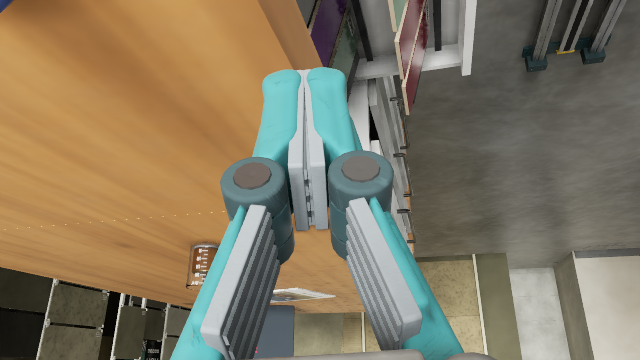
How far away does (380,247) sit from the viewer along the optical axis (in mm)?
87

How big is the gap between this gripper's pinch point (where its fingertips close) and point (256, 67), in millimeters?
228

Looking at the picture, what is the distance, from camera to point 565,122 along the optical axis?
89.52 inches

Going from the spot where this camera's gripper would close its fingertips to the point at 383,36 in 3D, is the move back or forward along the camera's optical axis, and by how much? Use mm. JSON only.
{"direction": "forward", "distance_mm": 806}

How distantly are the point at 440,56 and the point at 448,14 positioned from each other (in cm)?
10.0

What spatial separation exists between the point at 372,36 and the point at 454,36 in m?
0.17

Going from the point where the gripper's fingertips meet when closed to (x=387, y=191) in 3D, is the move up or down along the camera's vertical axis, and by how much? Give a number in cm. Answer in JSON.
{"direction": "down", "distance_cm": 1.8}

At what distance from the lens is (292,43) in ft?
1.16

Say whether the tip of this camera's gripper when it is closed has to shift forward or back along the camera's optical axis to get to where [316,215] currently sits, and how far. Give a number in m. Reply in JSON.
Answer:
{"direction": "back", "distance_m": 0.018}

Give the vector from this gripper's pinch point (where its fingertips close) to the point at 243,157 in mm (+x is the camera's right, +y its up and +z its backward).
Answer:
(-80, 9, -364)

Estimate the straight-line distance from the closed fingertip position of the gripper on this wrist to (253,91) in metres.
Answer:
0.26

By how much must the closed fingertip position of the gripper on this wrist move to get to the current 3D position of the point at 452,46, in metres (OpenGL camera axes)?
(0.285, 0.268, -0.827)

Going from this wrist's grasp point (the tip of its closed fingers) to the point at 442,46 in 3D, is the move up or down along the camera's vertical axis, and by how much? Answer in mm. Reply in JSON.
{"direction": "up", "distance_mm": 270}

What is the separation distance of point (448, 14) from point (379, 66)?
0.18 m

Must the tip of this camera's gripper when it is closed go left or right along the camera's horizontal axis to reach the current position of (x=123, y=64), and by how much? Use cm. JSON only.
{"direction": "left", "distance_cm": 14.5}

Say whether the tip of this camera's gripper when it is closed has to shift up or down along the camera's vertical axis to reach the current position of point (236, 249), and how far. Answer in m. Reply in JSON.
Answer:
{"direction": "down", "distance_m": 0.029}

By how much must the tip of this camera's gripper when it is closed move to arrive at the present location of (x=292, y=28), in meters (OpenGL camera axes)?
(-0.018, 0.104, -0.223)

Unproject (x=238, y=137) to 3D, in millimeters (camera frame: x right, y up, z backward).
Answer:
(-82, 43, -455)

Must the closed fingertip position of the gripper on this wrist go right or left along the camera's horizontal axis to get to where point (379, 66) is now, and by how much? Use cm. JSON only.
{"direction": "right", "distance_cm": 13.4}

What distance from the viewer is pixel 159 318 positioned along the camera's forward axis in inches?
191.74
